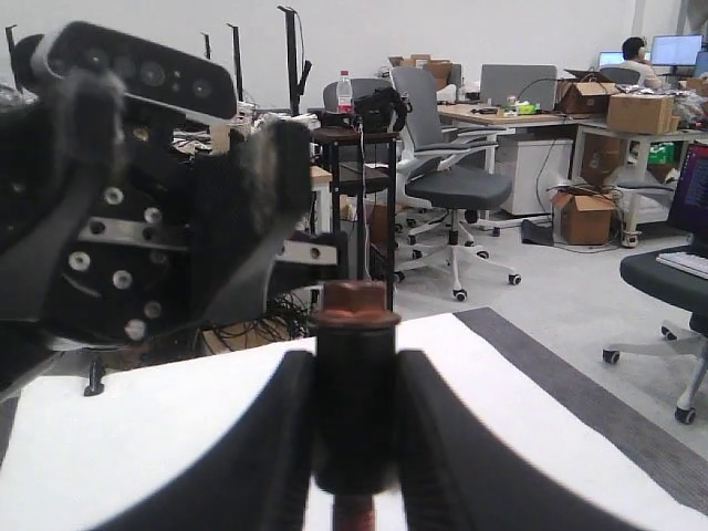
Which lies at a shorter distance from the camera: the black sleeve at pixel x=354, y=425 or the surface at x=420, y=313?
a: the black sleeve at pixel x=354, y=425
b: the surface at x=420, y=313
=> a
Tell me the distance from the viewpoint to the rusty bolt at pixel x=354, y=302.
a: 0.310 meters
b: 0.113 meters
c: 0.512 meters
d: 0.187 meters
=> b
What's the spatial distance between the surface at x=666, y=37 and the rusty bolt at pixel x=354, y=302?
a: 5.927 meters
b: 3.000 meters
=> a
How far into the scene is the surface at x=490, y=474, counting from the camera?
a: 0.157 meters
b: 0.073 meters
c: 0.034 meters
=> b
Which is more close to camera, the surface at x=562, y=413 or the surface at x=666, y=37?
a: the surface at x=666, y=37
b: the surface at x=562, y=413
=> b
Could you estimate how far the surface at x=455, y=282 is from the camera?
a: 0.561 meters
b: 0.255 meters
c: 1.233 meters
d: 2.710 meters
=> d
Measure the surface at x=562, y=413 to the black sleeve at pixel x=354, y=425, straight line.
a: 0.596 meters
b: 2.459 meters
c: 4.993 meters
d: 1.211 meters
=> a
Work out whether the surface at x=582, y=325 or the surface at x=43, y=512 is the more distant one.
a: the surface at x=582, y=325
b: the surface at x=43, y=512
=> a
